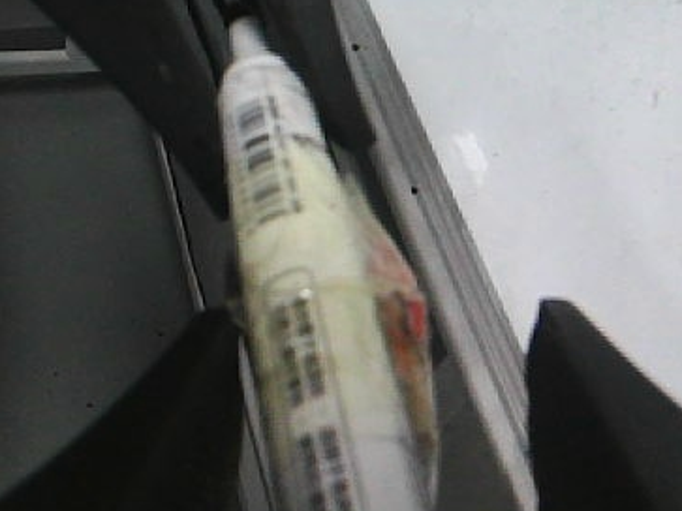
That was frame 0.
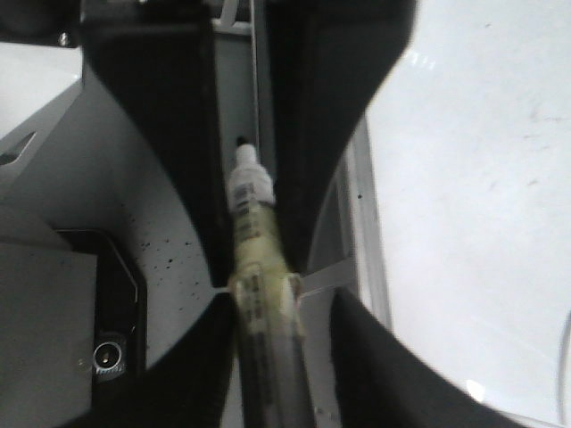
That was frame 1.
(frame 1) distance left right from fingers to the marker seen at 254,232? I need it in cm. 0.9 to the left
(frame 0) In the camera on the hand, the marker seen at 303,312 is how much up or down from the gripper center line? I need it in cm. 2.0 up
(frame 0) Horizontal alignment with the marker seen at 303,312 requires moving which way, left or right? left
